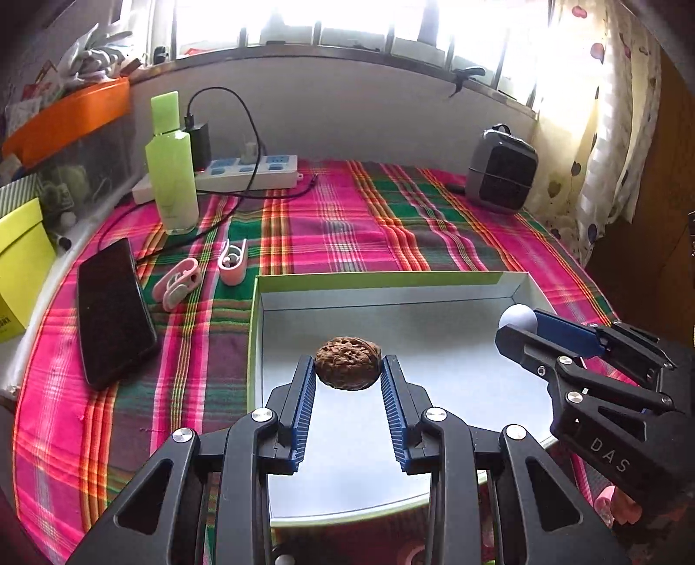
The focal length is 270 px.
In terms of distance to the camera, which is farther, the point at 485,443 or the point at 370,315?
the point at 370,315

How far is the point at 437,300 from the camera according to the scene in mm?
217

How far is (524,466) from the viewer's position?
4.7 cm

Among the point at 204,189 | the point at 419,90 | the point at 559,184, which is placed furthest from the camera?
the point at 559,184

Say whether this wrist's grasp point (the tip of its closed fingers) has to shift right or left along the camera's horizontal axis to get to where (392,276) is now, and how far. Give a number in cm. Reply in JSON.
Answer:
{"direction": "right", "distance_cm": 3.2}

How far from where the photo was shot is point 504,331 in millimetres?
132

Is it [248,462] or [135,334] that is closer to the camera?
[248,462]

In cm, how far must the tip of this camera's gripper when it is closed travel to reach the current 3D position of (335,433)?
4.7

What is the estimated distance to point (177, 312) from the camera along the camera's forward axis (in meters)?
0.182

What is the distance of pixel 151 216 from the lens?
0.887 feet

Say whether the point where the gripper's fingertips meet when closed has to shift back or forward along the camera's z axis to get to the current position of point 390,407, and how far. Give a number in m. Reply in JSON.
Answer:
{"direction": "back", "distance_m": 0.041}

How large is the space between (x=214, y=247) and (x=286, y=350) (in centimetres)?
14.0

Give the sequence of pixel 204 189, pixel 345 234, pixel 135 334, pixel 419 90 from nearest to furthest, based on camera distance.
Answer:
pixel 135 334 < pixel 345 234 < pixel 204 189 < pixel 419 90

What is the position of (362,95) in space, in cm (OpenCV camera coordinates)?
(2.9, -38.7, 41.4)

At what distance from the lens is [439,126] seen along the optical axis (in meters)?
0.479

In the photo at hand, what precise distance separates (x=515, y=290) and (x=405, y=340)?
0.138 meters

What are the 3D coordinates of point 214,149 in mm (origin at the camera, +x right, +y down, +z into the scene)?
(-262, -288, 423)

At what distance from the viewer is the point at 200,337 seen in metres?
0.170

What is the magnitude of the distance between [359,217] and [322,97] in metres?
0.308

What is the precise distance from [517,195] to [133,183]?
0.683 meters

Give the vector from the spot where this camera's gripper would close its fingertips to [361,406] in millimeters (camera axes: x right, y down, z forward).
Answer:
(9, 33, 24)

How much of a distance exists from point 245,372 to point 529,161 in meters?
0.463

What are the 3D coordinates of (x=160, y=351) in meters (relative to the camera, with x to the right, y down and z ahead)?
(-0.136, 0.041, 0.158)

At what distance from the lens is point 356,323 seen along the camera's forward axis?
196 millimetres

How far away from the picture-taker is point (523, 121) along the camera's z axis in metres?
0.474

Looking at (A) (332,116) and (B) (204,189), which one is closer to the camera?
(B) (204,189)

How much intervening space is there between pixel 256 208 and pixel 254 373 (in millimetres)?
220
